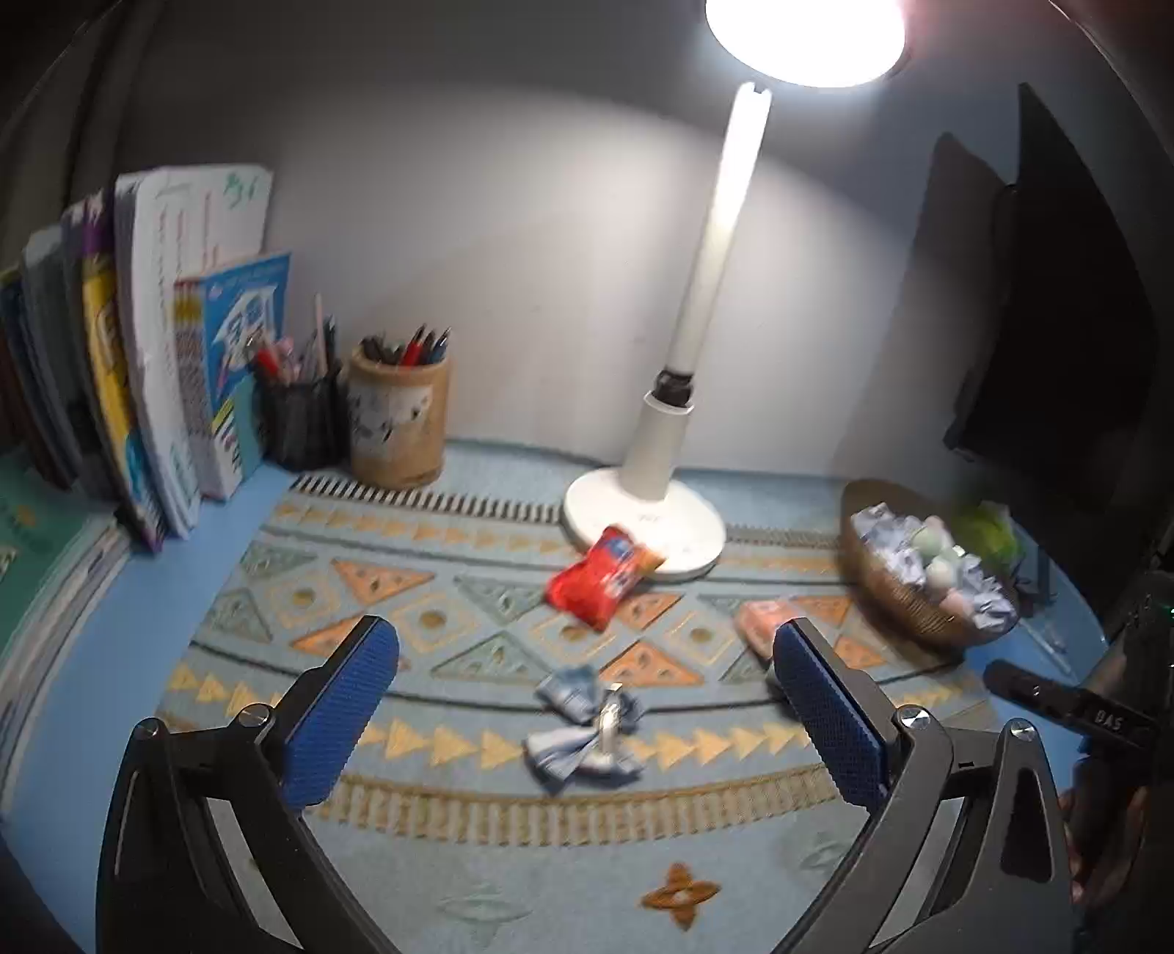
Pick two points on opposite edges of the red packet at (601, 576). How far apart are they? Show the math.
Physical size: about 7.8 cm
Edges: (568, 614), (633, 540)
Size in pixels = sqrt((633 - 568)^2 + (614 - 540)^2) = 98 px
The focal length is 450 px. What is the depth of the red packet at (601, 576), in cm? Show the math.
Distance from the camera = focal length * physical size / size in pixels = 450 * 7.8 / 98 = 35.8 cm
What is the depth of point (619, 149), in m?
0.33
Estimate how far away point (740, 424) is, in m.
0.49
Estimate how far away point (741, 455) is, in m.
0.52
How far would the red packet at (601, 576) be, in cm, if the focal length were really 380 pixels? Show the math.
Distance from the camera = focal length * physical size / size in pixels = 380 * 7.8 / 98 = 30.2 cm
